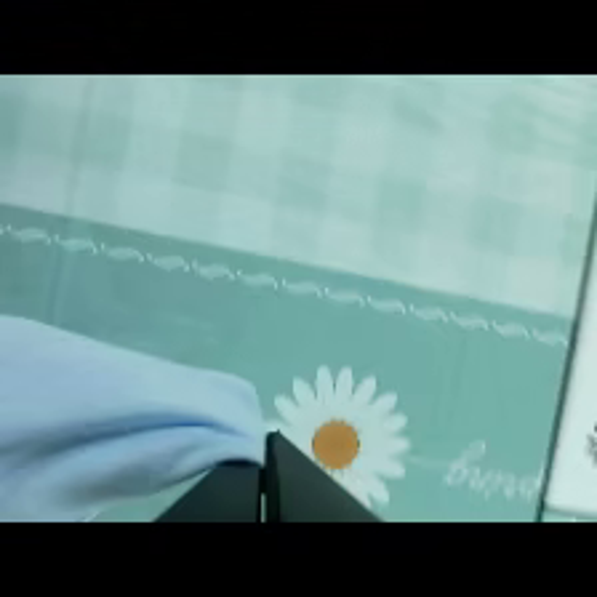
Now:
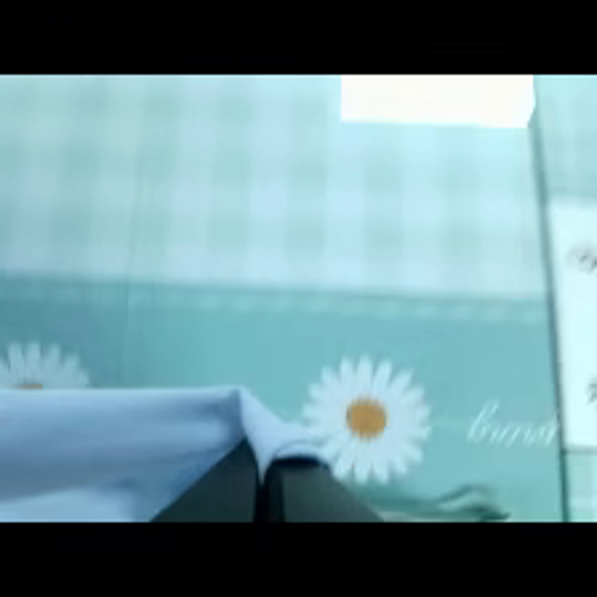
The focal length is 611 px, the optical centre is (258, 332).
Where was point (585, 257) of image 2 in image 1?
out of view
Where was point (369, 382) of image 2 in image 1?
[346, 401]
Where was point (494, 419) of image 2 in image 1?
[477, 464]
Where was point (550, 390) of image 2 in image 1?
[546, 439]
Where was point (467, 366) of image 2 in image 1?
[463, 399]
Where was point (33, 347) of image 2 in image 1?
out of view
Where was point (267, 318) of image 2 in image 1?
[240, 304]
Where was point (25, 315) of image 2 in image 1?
out of view
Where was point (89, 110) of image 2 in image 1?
out of view
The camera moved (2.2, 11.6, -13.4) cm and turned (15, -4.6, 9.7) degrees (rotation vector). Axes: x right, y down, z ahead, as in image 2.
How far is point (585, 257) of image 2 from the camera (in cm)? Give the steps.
In image 1: out of view, so can't triangulate
Estimated depth: about 62.7 cm
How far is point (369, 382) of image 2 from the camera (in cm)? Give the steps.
In image 1: (346, 401)
Lens distortion: small
Corrected for the turn = (346, 401) rotated by (-15, 4.6, -9.7) degrees = (430, 552)
Parallax in y = 552 - 382 = 170 px
Pixels from centre = 552 - 332 = 220 px
Depth = (focal length * move down - pixels from centre * move ahead) / parallax = (611 * 11.6 - 220 * (-13.4)) / 170 = (7087.6 - (-2948)) / 170 = 10035.6 / 170 = 59.0 cm
